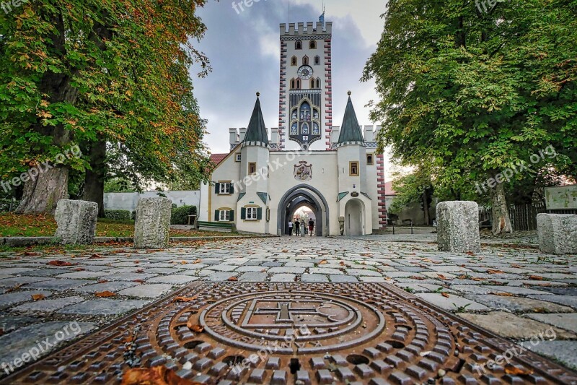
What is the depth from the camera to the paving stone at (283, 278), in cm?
291.0
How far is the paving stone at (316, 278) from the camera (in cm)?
293.4
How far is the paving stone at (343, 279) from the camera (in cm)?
289.1
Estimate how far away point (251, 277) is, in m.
2.94
